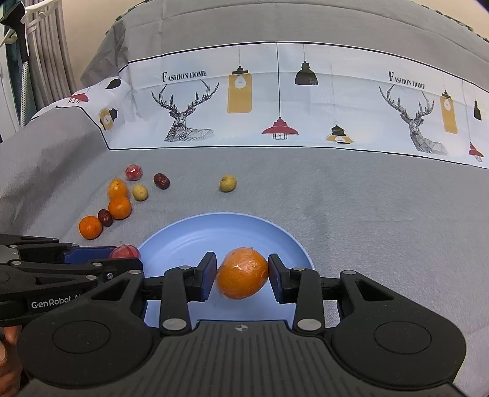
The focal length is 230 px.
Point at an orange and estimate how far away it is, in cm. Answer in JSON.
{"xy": [241, 276], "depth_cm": 13.3}
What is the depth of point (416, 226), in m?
0.260
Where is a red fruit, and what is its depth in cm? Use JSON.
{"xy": [133, 171], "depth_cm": 38.8}
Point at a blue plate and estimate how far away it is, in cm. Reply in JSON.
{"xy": [184, 242], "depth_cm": 26.8}
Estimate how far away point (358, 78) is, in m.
0.460
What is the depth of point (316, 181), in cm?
35.7
